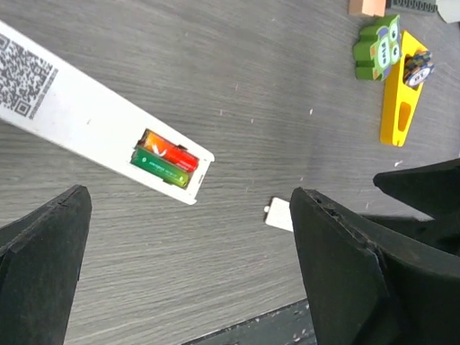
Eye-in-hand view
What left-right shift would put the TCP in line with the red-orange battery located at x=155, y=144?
From here, 2.4 cm left.
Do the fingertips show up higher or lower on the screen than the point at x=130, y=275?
In the 2D image, the fingertips appear higher than the point at x=130, y=275.
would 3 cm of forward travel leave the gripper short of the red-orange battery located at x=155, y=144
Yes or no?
yes
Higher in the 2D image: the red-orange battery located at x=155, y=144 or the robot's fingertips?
In the 2D image, the red-orange battery located at x=155, y=144 appears higher than the robot's fingertips.
